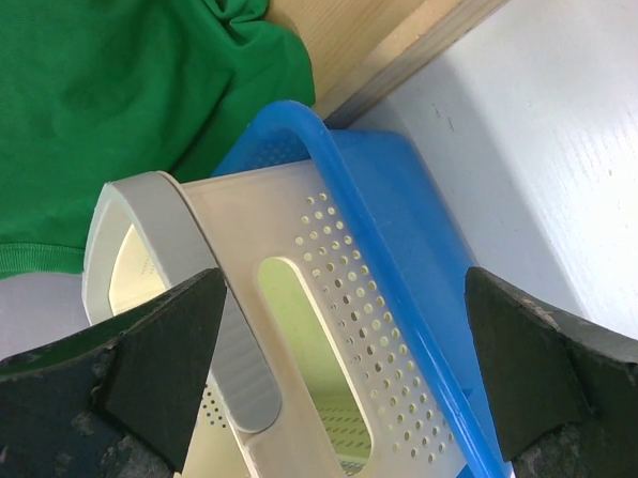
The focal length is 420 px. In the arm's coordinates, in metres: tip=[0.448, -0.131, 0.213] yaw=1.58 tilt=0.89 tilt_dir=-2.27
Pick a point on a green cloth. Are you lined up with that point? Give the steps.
Green cloth: pixel (134, 74)
Spot straight below the gripper: (539, 176)
Offset right in the picture ≈ -0.319 m
Offset up in the picture ≈ 0.066 m
Picture right, in the arm's axes = (cos(yaw), sin(yaw)) = (cos(1.58), sin(1.58)) = (-0.009, 1.000)
Picture up, in the arm's axes = (-sin(yaw), cos(yaw)) = (-1.000, -0.009)
Move = offset right × picture right + offset up × picture up = -0.319 × (-0.009, 1.000) + 0.066 × (-1.000, -0.009) = (-0.063, -0.320) m
New position = tip + move = (0.448, -0.131) + (-0.063, -0.320) = (0.385, -0.451) m
Distance to move = √((-0.063)² + (-0.320)²) = 0.326 m
Lined up (within 0.02 m)? 0.326 ≥ 0.02, so no
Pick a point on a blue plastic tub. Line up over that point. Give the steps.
Blue plastic tub: pixel (383, 191)
Spot straight below the gripper: (539, 176)
Offset right in the picture ≈ -0.070 m
Offset up in the picture ≈ -0.008 m
Picture right, in the arm's axes = (cos(yaw), sin(yaw)) = (cos(1.58), sin(1.58)) = (-0.009, 1.000)
Picture up, in the arm's axes = (-sin(yaw), cos(yaw)) = (-1.000, -0.009)
Move = offset right × picture right + offset up × picture up = -0.070 × (-0.009, 1.000) + (-0.008) × (-1.000, -0.009) = (0.009, -0.070) m
New position = tip + move = (0.448, -0.131) + (0.009, -0.070) = (0.457, -0.201) m
Distance to move = √(0.009² + (-0.070)²) = 0.071 m
Lined up to begin with (within 0.02 m)? 0.071 ≥ 0.02, so no
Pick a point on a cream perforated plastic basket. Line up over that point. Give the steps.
Cream perforated plastic basket: pixel (367, 418)
Spot straight below the gripper: (539, 176)
Offset right in the picture ≈ -0.011 m
Offset up in the picture ≈ -0.097 m
Picture right, in the arm's axes = (cos(yaw), sin(yaw)) = (cos(1.58), sin(1.58)) = (-0.009, 1.000)
Picture up, in the arm's axes = (-sin(yaw), cos(yaw)) = (-1.000, -0.009)
Move = offset right × picture right + offset up × picture up = -0.011 × (-0.009, 1.000) + (-0.097) × (-1.000, -0.009) = (0.097, -0.010) m
New position = tip + move = (0.448, -0.131) + (0.097, -0.010) = (0.545, -0.141) m
Distance to move = √(0.097² + (-0.010)²) = 0.098 m
Lined up to begin with (within 0.02 m)? 0.098 ≥ 0.02, so no
